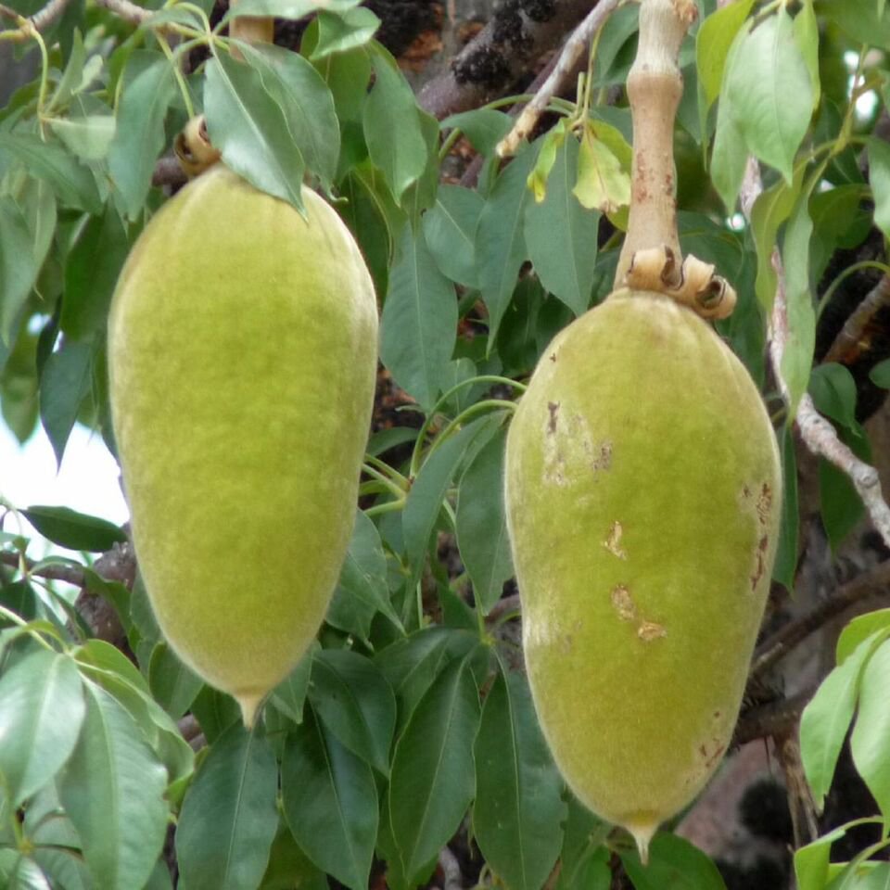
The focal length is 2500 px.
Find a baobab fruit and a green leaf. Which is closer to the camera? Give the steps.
Baobab fruit: pixel (641, 549), depth ≈ 75.8 cm
Green leaf: pixel (434, 767), depth ≈ 110.4 cm
Comparison: 75.8 < 110.4
Closer: baobab fruit
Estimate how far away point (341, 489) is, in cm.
78.8
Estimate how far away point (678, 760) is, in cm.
76.5
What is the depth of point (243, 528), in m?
0.765
